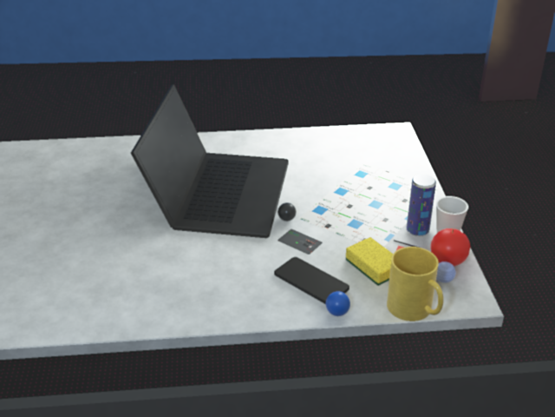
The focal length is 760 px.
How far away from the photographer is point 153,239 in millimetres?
1671

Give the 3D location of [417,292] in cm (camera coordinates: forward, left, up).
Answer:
(141.4, -26.1, -15.6)

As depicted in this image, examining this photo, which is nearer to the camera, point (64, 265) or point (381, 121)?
point (64, 265)

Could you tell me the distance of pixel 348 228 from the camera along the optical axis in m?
1.703

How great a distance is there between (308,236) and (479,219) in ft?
4.935

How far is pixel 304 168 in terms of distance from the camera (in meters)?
1.912

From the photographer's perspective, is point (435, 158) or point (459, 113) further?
point (459, 113)

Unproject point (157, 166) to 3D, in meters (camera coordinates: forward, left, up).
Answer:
(1.679, 0.266, 0.093)

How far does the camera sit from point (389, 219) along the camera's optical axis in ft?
5.674

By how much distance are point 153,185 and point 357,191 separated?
495mm

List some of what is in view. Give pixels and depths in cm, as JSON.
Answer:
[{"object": "phone", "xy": [310, 279], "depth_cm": 154.6}, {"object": "mug", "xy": [413, 288], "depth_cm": 140.9}]

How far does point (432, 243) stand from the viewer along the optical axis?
1.577m

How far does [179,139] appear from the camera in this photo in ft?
5.968

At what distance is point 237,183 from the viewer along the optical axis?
1.832m

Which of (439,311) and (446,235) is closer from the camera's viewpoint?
(439,311)

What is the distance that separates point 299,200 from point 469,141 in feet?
6.283

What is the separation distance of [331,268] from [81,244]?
549 mm

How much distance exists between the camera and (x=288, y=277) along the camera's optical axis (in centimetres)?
155.0
